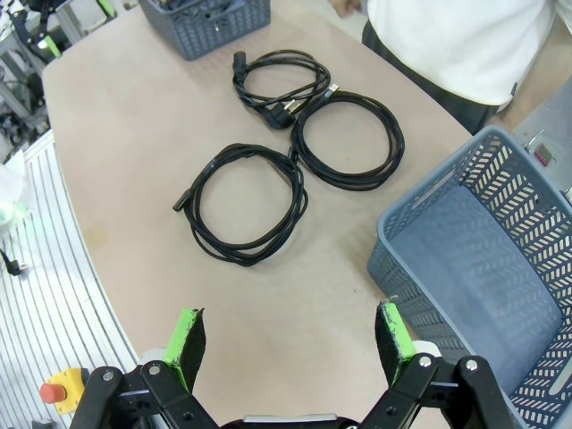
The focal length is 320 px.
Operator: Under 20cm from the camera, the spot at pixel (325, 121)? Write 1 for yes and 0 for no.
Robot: 0
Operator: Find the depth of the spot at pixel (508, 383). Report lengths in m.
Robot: Around 0.318m
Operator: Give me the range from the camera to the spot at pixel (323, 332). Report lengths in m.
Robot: Around 0.368m
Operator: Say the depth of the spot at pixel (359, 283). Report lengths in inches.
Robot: Around 15.2in
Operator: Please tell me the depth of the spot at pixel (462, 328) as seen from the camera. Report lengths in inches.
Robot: Around 14.0in
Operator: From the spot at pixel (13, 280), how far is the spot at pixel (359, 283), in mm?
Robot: Around 743mm
